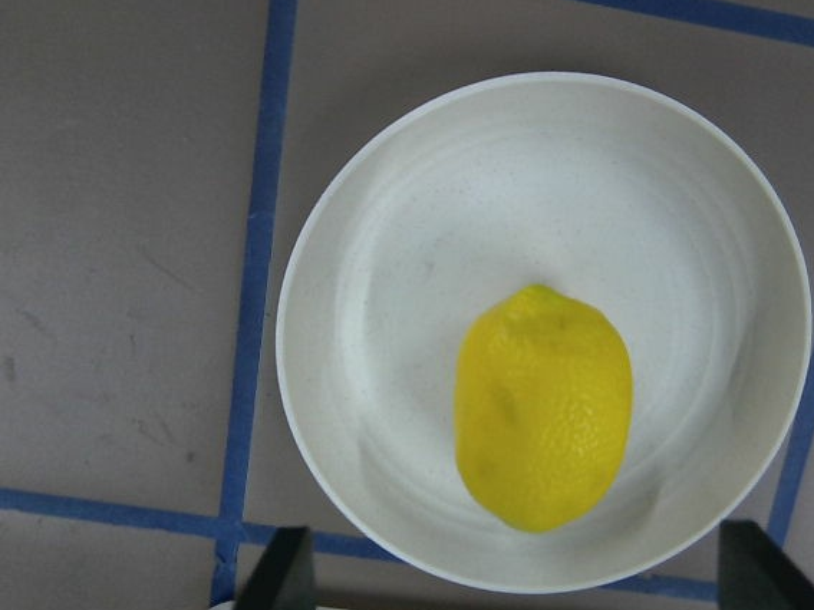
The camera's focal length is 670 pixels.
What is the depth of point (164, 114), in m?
0.25
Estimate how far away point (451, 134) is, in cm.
24.0
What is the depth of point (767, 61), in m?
0.25
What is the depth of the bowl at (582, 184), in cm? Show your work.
Actual span ≈ 19.5 cm
Edge pixels: (277, 332), (810, 332)
Apparent span = 810 - 277 = 533 px
Distance = focal length · actual span / apparent span = 670 · 19.5 / 533 = 24.5 cm
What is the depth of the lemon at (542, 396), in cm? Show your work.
Actual span ≈ 8.3 cm
Edge pixels: (533, 531), (551, 288)
Apparent span = √((551 - 533)² + (531 - 288)²) = 244 px
Distance = focal length · actual span / apparent span = 670 · 8.3 / 244 = 22.8 cm
